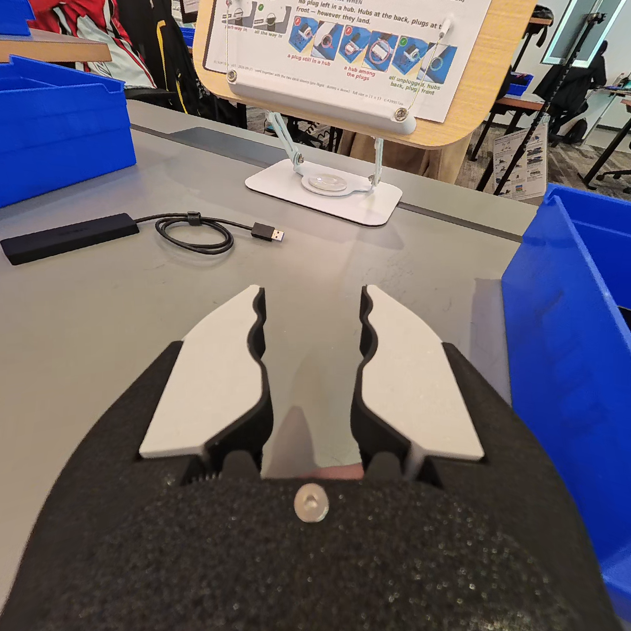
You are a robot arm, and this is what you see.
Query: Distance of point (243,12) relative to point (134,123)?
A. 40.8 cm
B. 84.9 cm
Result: A.
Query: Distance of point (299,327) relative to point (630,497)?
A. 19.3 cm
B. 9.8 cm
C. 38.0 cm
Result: A.
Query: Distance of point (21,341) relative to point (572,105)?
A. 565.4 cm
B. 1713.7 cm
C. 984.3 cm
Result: A.
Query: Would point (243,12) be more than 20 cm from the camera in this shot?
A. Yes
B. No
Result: A.
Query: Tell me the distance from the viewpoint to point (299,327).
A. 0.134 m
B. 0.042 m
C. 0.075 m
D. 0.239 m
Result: D.
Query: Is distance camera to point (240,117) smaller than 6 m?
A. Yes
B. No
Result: A.
